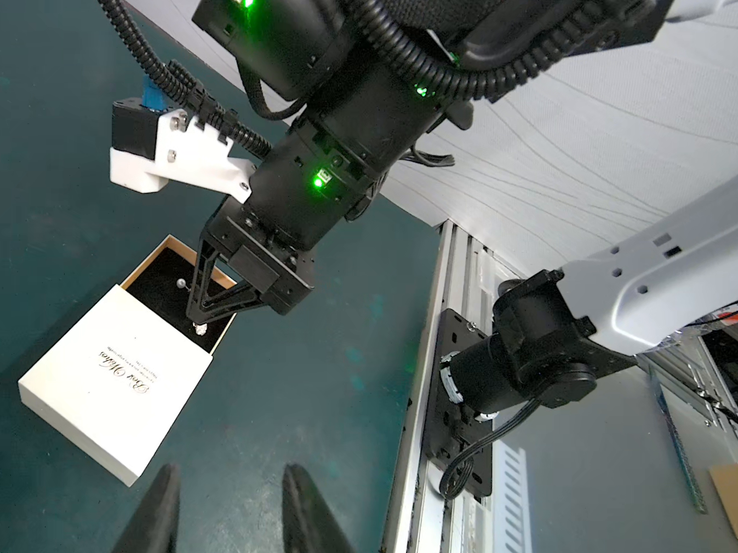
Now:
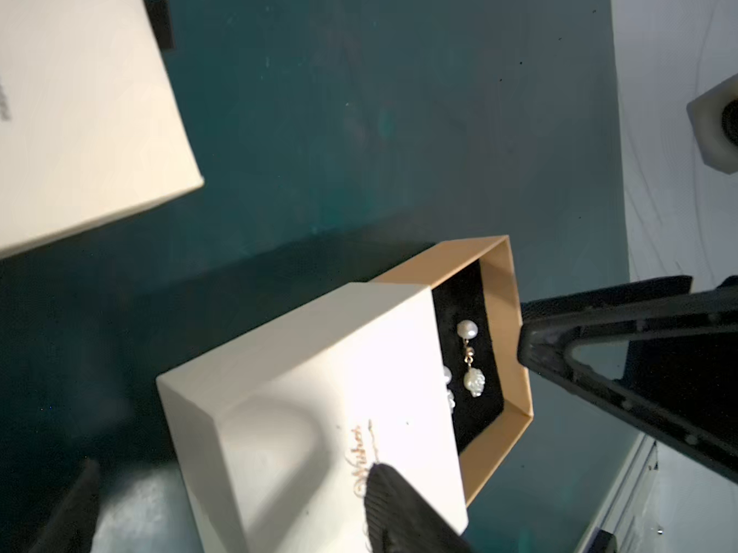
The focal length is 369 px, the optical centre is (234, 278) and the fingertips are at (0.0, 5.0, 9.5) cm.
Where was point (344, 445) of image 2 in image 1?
[98, 361]
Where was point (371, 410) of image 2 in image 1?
[107, 342]
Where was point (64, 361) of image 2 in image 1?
out of view
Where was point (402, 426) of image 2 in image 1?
[133, 340]
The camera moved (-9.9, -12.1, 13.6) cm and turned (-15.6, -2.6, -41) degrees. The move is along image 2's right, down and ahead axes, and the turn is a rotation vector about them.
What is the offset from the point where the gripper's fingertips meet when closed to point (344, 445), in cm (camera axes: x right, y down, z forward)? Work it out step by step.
Match in image 1: (98, 361)
Lens distortion: small
Corrected for the turn = (98, 361) rotated by (15.6, 2.6, 41) degrees = (128, 164)
Disparity in y = 164 - 445 = -281 px
Pixels from centre = 164 - 278 = -114 px
Depth = (focal length · move down - pixels from centre · move ahead) / disparity = (369 · (-12.1) - (-114) · 13.6) / (-281) = (-4464.9 - (-1550.4)) / (-281) = -2914.5 / (-281) = 10.4 cm
Right of the camera ≈ 3.1 cm
Down from the camera ≈ 4.4 cm
Offset = (right, down, depth) - fingertips = (3.1, 4.4, 10.4) - (0.0, 5.0, 9.5) = (3.1, -0.6, 0.9) cm
Between the fingers? maybe
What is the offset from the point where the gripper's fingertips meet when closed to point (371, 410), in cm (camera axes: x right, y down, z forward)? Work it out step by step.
Match in image 1: (107, 342)
Lens distortion: small
Corrected for the turn = (107, 342) rotated by (15.6, 2.6, 41) degrees = (146, 155)
Disparity in y = 155 - 410 = -255 px
Pixels from centre = 155 - 278 = -123 px
Depth = (focal length · move down - pixels from centre · move ahead) / disparity = (369 · (-12.1) - (-123) · 13.6) / (-255) = (-4464.9 - (-1672.8)) / (-255) = -2792.1 / (-255) = 10.9 cm
Right of the camera ≈ 4.1 cm
Down from the camera ≈ 3.7 cm
Offset = (right, down, depth) - fingertips = (4.1, 3.7, 10.9) - (0.0, 5.0, 9.5) = (4.1, -1.3, 1.4) cm
Between the fingers? no
